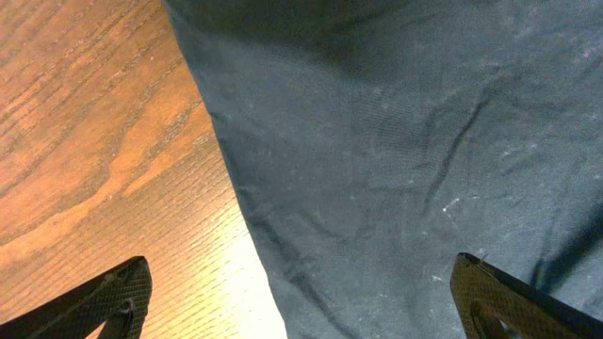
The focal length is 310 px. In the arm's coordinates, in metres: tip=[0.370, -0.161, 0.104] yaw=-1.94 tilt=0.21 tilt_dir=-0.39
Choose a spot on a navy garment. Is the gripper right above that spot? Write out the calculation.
Navy garment: at (405, 109)
Where the gripper would land: (298, 185)
Offset right in the picture ≈ 0.059 m
Offset up in the picture ≈ 0.051 m
Picture right, in the arm's axes = (cos(yaw), sin(yaw)) = (cos(-1.94), sin(-1.94)) = (-0.361, -0.933)
Picture up, in the arm's axes = (-sin(yaw), cos(yaw)) = (0.933, -0.361)
Move = offset right * picture right + offset up * picture up = 0.059 * (-0.361, -0.933) + 0.051 * (0.933, -0.361) = (0.026, -0.073) m
Goal = tip + move = (0.370, -0.161) + (0.026, -0.073) = (0.396, -0.234) m
Length of the move = sqrt(0.026^2 + (-0.073)^2) = 0.077 m
Lined up (within 0.02 m)? 0.077 >= 0.02, so no
